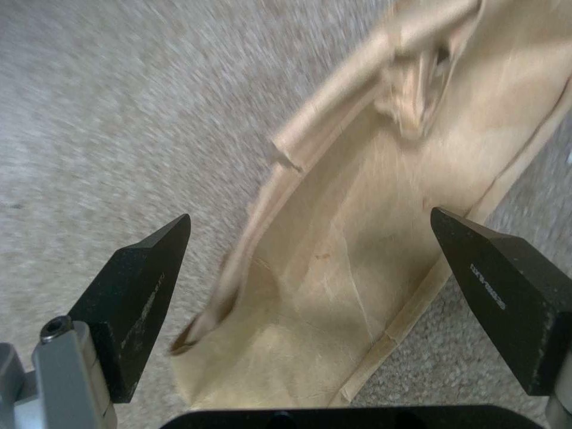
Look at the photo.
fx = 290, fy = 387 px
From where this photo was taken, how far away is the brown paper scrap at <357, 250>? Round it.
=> Approximately 6 inches
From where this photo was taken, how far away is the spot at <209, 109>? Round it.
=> Approximately 7 inches
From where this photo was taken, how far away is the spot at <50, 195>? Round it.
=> Approximately 7 inches
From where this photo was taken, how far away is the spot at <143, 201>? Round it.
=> Approximately 7 inches
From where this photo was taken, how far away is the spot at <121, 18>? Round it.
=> Approximately 7 inches
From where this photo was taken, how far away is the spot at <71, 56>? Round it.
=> Approximately 7 inches
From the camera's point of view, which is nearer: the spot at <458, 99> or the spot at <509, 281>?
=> The spot at <509, 281>
